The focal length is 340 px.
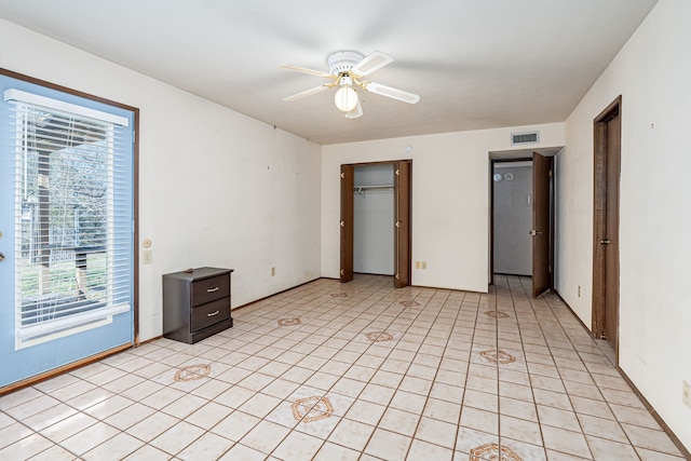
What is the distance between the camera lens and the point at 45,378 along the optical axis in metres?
2.42

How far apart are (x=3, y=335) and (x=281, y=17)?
2.76 metres

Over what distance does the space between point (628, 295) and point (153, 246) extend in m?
3.92

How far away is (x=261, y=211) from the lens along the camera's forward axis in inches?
183

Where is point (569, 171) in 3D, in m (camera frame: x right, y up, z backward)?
(2.86, 0.76, -4.33)

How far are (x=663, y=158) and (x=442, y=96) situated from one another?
6.97 feet

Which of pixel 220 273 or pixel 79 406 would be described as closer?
pixel 79 406

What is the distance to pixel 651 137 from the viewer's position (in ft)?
6.93

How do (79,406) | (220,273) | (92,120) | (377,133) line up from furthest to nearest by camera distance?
(377,133), (220,273), (92,120), (79,406)

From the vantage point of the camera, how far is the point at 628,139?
2459 millimetres

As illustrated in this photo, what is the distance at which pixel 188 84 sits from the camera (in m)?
3.33

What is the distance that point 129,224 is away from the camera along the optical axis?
2.96 m

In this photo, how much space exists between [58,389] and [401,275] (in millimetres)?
4267

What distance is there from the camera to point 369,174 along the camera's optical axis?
6.66 m

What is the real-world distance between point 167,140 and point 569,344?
13.8 ft

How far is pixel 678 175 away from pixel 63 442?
3510 mm

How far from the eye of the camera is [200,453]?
1670mm

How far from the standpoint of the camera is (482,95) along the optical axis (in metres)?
3.62

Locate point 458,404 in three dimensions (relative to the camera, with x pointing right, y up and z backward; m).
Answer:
(0.70, -1.08, -2.12)

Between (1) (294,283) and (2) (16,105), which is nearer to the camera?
(2) (16,105)

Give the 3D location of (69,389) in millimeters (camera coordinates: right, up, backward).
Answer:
(-1875, -1079, -2307)

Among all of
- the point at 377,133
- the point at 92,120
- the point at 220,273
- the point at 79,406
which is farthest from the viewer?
the point at 377,133

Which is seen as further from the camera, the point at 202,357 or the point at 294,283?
the point at 294,283
